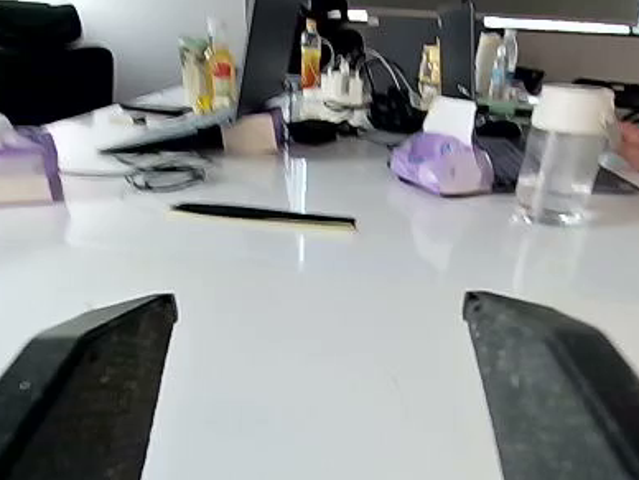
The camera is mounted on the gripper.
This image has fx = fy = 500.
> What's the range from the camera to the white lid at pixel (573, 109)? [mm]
Depth: 548 millimeters.
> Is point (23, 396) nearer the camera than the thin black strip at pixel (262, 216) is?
yes
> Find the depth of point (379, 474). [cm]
24.6 centimeters from the camera.
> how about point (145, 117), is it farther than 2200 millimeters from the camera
no
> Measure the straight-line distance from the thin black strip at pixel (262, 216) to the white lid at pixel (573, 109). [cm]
About 36.3 centimeters.
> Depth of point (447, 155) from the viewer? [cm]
It's about 66.5 centimeters away.
